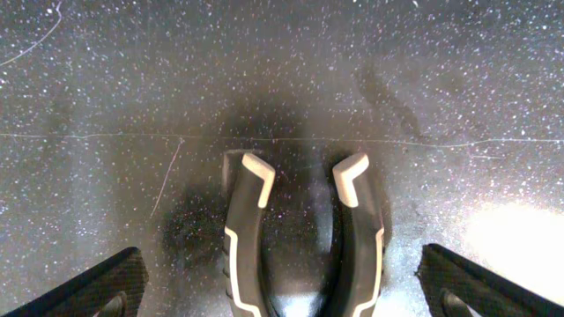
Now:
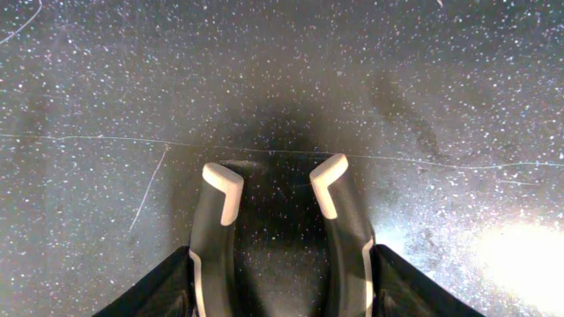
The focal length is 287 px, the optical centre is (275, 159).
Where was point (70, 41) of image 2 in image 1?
[88, 49]
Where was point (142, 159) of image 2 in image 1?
[159, 152]
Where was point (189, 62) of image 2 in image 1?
[197, 64]
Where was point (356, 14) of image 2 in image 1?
[343, 15]
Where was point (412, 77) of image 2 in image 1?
[395, 69]
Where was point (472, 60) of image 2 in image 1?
[445, 52]
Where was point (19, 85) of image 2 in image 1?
[44, 90]
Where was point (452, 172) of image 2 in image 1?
[432, 150]
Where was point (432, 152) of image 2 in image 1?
[414, 134]
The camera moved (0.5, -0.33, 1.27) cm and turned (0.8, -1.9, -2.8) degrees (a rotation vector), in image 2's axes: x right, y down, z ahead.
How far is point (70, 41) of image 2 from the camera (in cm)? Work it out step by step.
Same point in image 1: (88, 49)
Lens distortion: small
Corrected for the turn = (88, 49) rotated by (-0.8, 1.9, 2.8) degrees = (108, 47)
Shift in x = 108 - 70 = 38 px
Pixels from centre = 108 - 275 = -167 px
Depth = (focal length * move right - pixels from centre * move ahead) / shift = (287 * 0.5 - (-167) * 1.27) / 38 = (143.5 - (-212.09)) / 38 = 355.59 / 38 = 9.4 cm
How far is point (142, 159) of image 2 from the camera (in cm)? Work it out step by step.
Same point in image 1: (159, 152)
Lens distortion: small
Corrected for the turn = (159, 152) rotated by (-0.8, 1.9, 2.8) degrees = (170, 151)
Shift in x = 170 - 142 = 28 px
Pixels from centre = 170 - 275 = -105 px
Depth = (focal length * move right - pixels from centre * move ahead) / shift = (287 * 0.5 - (-105) * 1.27) / 28 = (143.5 - (-133.35)) / 28 = 276.85 / 28 = 9.9 cm
